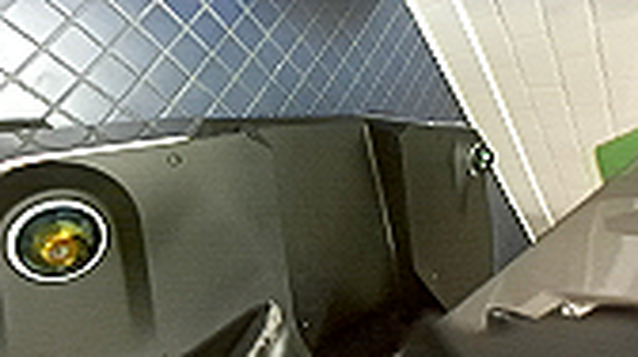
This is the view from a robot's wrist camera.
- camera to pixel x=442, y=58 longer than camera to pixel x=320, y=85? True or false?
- True.
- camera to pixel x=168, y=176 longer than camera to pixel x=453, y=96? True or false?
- False.
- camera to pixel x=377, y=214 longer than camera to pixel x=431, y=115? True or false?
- False.
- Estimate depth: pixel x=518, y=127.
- ~1.009 m.
